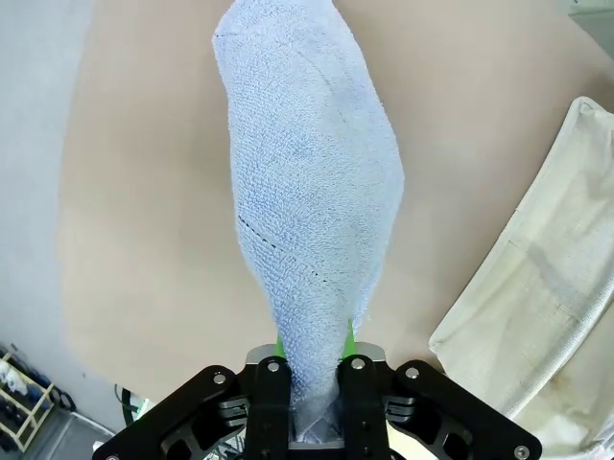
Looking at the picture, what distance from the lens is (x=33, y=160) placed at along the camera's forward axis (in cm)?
116.9

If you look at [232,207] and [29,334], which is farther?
[29,334]

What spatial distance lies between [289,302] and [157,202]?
202 millimetres

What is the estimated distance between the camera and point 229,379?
102 millimetres

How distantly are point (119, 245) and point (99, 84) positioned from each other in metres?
0.151

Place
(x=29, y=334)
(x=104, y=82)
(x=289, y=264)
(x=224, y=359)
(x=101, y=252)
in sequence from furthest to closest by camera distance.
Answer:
(x=29, y=334), (x=224, y=359), (x=101, y=252), (x=104, y=82), (x=289, y=264)

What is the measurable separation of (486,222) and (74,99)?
36.8 centimetres

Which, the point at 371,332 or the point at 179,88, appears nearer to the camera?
the point at 179,88

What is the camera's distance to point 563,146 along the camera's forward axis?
0.707 feet

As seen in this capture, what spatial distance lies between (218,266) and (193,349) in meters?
0.117

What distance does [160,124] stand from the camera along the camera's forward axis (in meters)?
0.248

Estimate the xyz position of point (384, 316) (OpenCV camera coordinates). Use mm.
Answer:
(72, 76, 307)

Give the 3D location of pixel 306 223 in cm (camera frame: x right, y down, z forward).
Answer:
(0.0, -0.4, 13.2)

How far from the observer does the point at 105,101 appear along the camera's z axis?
0.241 meters

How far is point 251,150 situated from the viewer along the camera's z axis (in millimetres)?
140

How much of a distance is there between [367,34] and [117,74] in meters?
0.196

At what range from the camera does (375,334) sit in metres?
0.317

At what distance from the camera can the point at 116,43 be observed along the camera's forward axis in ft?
0.722

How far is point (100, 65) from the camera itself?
0.228 meters

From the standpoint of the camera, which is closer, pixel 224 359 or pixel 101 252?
pixel 101 252

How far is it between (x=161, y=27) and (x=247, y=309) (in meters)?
0.254

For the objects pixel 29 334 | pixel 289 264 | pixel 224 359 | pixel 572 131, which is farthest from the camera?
pixel 29 334

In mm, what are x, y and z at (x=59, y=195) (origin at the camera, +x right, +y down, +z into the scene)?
(-245, -38, 285)
